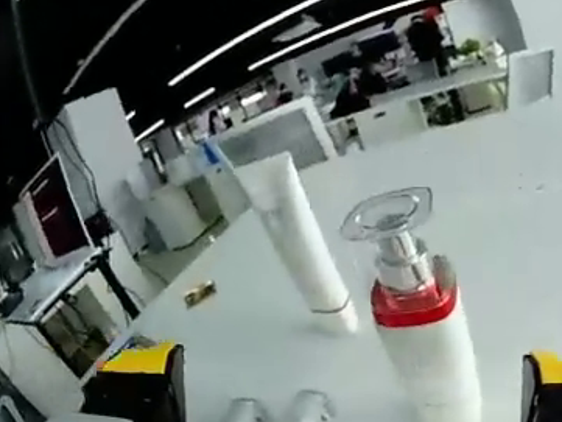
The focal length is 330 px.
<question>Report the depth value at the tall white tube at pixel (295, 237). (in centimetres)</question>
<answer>27.7 centimetres.</answer>
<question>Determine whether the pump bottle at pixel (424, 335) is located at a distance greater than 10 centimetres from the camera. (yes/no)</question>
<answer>Yes.</answer>
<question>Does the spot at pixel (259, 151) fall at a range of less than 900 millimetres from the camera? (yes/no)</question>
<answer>No.</answer>
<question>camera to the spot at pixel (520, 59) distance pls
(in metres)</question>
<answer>1.079 metres.</answer>
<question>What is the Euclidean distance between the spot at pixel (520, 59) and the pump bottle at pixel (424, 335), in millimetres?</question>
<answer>1567 millimetres.</answer>
